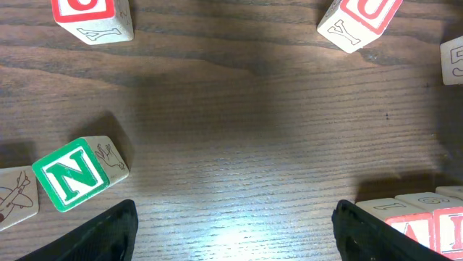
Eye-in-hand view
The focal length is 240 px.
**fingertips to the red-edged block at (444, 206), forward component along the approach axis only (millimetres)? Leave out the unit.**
36

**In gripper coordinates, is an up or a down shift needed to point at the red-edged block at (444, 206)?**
down

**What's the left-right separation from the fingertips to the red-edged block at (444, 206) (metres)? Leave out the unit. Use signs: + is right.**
+0.129

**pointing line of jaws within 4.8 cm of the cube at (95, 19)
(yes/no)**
No.

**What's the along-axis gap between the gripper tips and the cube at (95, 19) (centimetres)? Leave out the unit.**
6.1

